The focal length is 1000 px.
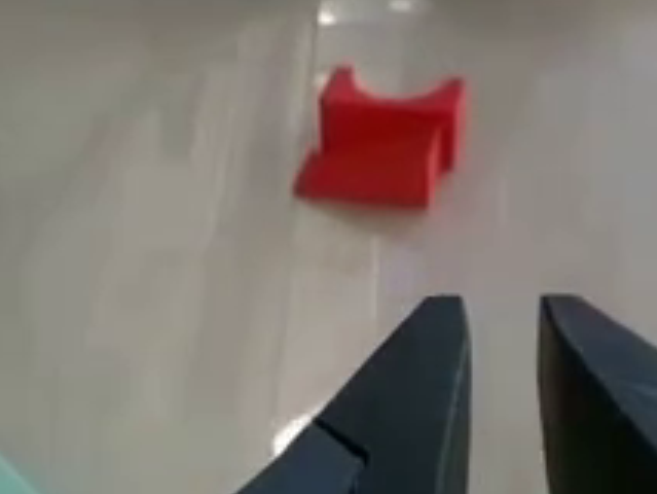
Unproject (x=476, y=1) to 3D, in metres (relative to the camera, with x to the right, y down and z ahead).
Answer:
(0.083, -0.137, 0.547)

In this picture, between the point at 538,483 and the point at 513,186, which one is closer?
the point at 538,483

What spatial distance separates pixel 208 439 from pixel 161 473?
0.059 ft

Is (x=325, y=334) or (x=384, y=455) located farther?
(x=325, y=334)

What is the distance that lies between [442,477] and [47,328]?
1.080 feet

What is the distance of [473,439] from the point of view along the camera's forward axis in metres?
0.33

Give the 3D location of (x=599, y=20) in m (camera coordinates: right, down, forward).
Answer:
(0.147, -0.123, 0.524)

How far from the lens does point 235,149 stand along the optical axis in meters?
0.45

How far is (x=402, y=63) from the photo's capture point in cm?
50.1

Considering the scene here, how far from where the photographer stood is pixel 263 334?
0.37 m

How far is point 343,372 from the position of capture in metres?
0.35

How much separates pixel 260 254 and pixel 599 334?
0.31m

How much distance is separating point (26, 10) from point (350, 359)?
0.32m

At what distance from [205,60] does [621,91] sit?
0.21m

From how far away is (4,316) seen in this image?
384mm

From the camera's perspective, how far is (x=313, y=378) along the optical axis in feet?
1.15

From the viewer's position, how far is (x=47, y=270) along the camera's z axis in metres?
0.40

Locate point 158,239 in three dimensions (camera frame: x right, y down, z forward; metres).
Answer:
(-0.066, -0.004, 0.411)

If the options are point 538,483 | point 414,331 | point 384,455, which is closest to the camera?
point 384,455

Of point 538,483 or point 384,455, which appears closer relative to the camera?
point 384,455

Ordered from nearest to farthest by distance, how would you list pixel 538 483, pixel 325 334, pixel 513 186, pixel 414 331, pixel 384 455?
pixel 384 455 < pixel 414 331 < pixel 538 483 < pixel 325 334 < pixel 513 186

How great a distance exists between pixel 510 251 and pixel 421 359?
310mm

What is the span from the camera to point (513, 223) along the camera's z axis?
40.4 cm
